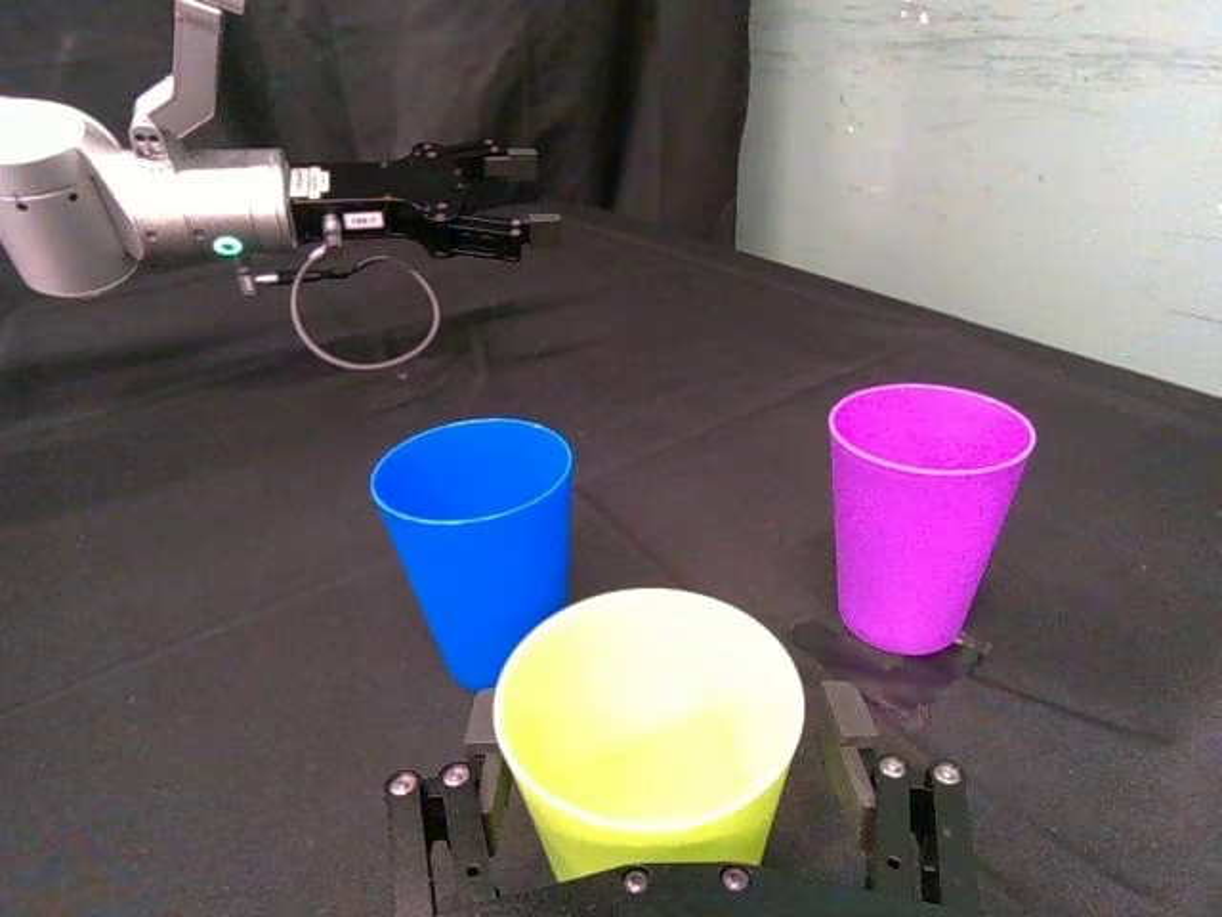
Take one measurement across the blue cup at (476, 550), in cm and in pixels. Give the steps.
Real span ≈ 5.4 cm
Edges: (410, 579), (570, 510)
Apparent span = √((570 − 410)² + (579 − 510)²) = 174 px
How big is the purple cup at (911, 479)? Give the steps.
Real span ≈ 9.4 cm
Edges: (852, 631), (948, 388)
Apparent span = √((948 − 852)² + (631 − 388)²) = 261 px
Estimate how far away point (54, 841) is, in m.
0.224
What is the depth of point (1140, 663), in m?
0.259
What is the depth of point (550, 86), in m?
0.857
